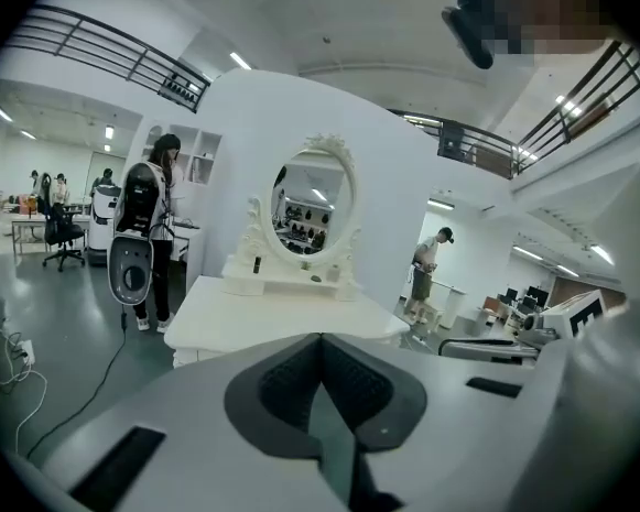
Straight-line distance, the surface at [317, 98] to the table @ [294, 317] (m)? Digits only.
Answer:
1.93
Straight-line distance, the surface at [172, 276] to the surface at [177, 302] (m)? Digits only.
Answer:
0.66
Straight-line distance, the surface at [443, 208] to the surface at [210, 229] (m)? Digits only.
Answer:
4.29
